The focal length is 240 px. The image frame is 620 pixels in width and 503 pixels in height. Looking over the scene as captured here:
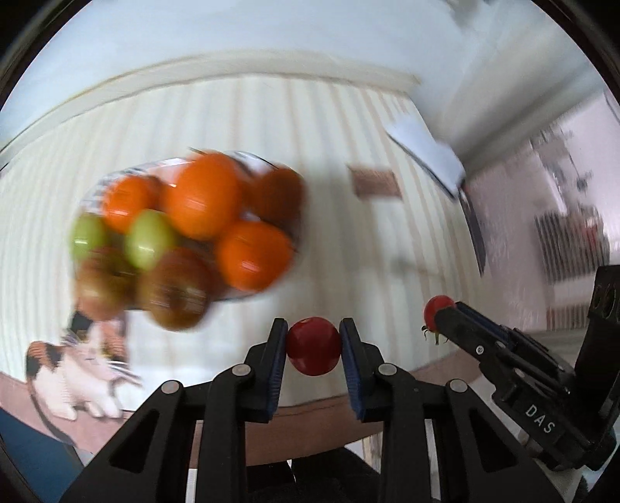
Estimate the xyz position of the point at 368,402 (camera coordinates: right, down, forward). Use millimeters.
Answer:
(19, 48, 70)

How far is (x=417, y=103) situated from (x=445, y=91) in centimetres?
7.2

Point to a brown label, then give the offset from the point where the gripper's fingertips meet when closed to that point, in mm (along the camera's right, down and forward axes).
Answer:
[374, 184], offset (86, -141, 173)

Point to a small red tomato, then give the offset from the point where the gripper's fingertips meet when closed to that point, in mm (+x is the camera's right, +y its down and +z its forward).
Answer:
[313, 347], offset (1, 7, -19)

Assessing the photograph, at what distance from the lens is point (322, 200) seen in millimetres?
279

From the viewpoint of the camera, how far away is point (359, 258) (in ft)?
0.898

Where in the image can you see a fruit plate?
(271, 165)

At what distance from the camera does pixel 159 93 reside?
260 mm

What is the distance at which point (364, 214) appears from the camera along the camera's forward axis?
0.288 meters

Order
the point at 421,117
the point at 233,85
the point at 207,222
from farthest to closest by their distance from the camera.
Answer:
the point at 421,117, the point at 233,85, the point at 207,222

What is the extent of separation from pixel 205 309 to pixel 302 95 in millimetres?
346

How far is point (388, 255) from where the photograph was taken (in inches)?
11.17

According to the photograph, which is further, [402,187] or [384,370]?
[402,187]

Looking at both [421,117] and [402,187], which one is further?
[421,117]

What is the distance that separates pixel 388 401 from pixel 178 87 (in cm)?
46.7

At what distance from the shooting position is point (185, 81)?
26.4 centimetres

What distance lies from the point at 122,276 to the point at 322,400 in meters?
0.236

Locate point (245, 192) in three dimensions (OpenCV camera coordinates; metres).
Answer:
(-0.056, -0.060, 0.193)

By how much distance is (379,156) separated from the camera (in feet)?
1.043

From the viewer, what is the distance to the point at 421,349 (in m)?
0.267

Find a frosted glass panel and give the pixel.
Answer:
(507, 213)
